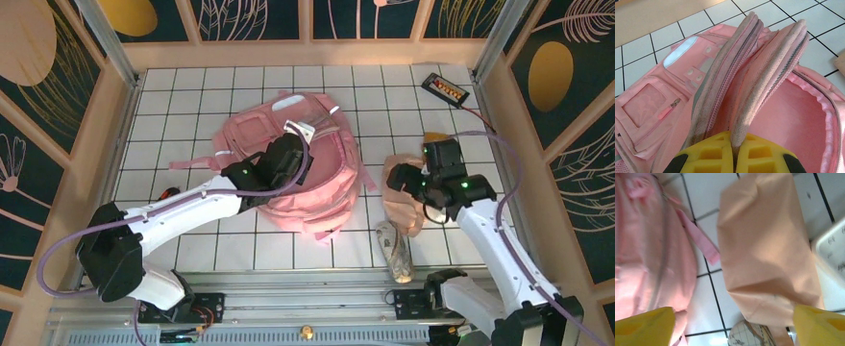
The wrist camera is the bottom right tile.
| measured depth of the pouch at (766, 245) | 185 mm. |
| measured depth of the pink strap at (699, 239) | 254 mm. |
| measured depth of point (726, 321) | 238 mm. |
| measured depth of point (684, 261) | 230 mm. |
